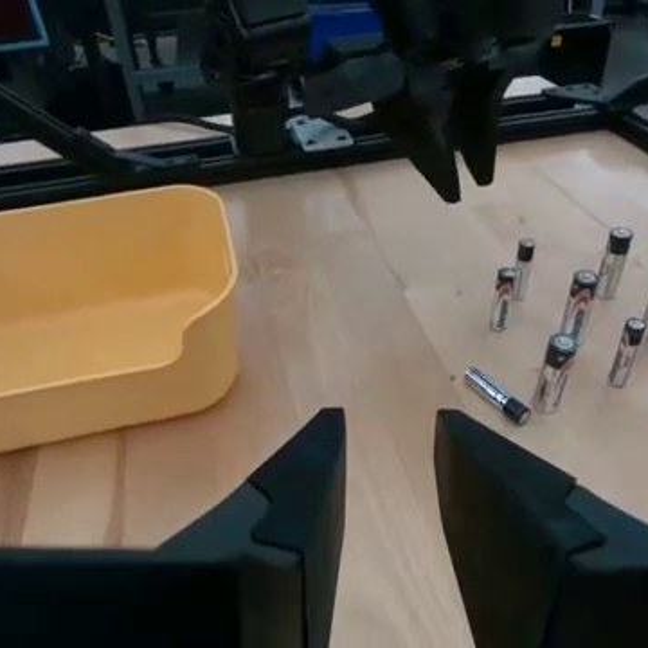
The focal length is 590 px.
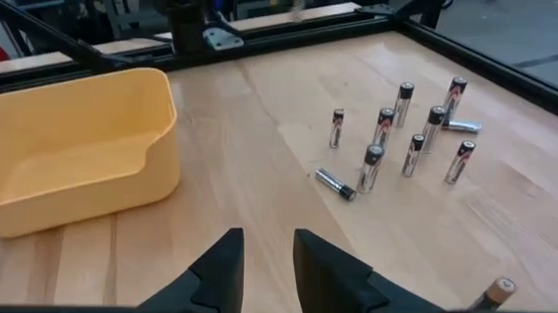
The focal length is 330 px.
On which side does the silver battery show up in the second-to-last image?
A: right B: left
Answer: A
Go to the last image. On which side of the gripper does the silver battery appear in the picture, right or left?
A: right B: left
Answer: A
